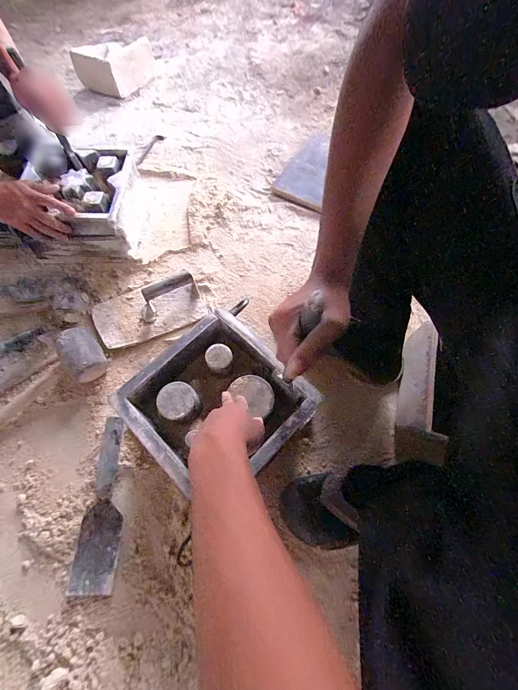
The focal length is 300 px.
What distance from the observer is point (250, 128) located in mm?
939

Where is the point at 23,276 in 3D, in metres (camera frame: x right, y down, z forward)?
(-0.538, -0.156, 0.695)

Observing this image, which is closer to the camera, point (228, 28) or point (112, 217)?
point (112, 217)

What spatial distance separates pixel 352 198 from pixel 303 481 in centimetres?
42.5

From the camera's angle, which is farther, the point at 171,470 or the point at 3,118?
the point at 3,118

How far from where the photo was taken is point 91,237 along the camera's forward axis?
0.659m

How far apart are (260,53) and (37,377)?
134.4cm

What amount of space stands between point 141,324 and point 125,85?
0.869 meters

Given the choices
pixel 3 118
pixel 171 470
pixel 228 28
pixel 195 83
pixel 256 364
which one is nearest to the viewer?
pixel 171 470

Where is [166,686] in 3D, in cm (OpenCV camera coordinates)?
(-12.9, 47.8, 42.5)

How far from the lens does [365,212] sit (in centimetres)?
34.2

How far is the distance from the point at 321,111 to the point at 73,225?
838 mm

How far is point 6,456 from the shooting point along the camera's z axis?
1.831 feet

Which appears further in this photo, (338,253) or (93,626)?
(93,626)

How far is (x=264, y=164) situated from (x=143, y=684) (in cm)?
109.5

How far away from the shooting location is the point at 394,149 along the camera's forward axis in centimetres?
32.0

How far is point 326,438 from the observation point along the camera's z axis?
0.564 m

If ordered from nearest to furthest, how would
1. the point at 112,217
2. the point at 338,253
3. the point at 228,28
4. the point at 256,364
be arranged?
the point at 338,253 → the point at 256,364 → the point at 112,217 → the point at 228,28

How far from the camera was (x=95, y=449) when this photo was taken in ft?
1.824

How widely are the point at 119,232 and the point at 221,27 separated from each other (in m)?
1.221

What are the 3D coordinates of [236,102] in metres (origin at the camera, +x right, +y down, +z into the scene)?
(-0.075, -0.801, 1.001)

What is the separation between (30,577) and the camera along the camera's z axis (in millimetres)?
483

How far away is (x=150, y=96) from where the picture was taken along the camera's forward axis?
98.9 cm
